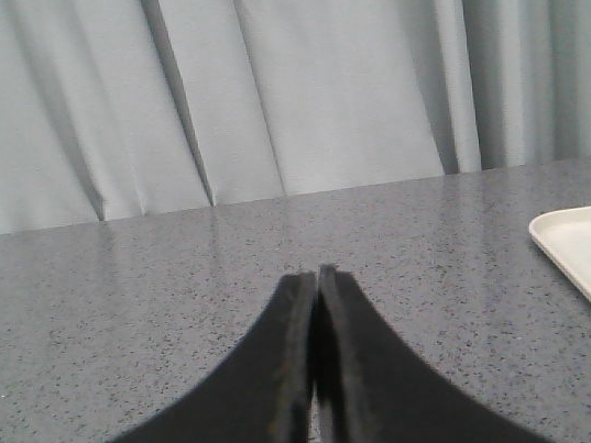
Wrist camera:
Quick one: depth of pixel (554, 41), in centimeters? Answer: 60.4 cm
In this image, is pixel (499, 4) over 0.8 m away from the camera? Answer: no
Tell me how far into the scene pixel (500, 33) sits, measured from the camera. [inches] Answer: 23.2 in
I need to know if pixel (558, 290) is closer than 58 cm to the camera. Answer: yes
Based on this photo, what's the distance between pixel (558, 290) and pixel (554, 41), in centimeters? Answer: 38.8 cm
